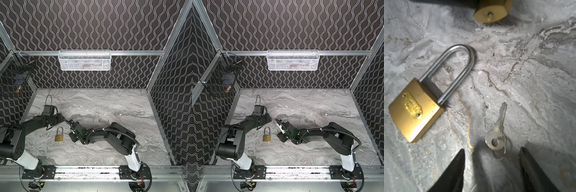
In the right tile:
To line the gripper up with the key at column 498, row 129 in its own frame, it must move 0.008 m up.
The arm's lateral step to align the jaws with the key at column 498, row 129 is 0.007 m right.
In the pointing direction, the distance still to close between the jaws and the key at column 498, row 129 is 0.020 m.
